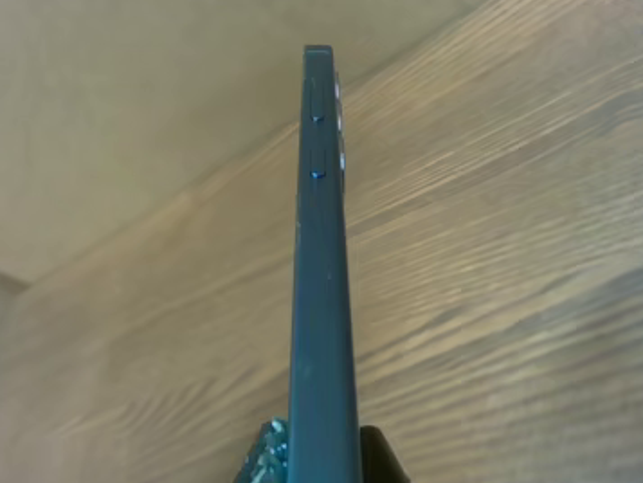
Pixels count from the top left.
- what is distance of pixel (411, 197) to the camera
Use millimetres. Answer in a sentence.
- From the viewpoint of this photo, pixel (411, 197) is 418 mm away.
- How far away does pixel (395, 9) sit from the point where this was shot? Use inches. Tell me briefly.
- Pixel (395, 9) appears at a camera distance of 18.7 in.
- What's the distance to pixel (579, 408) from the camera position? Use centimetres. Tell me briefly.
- The distance between the lens and pixel (579, 408) is 27.3 cm.
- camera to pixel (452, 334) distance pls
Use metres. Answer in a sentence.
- The estimated depth of pixel (452, 334) from the camera is 0.342 m.
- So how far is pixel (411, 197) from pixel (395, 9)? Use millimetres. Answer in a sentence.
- A string stretched from pixel (411, 197) to pixel (395, 9) would measure 167 mm.
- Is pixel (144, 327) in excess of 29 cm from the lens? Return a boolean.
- True
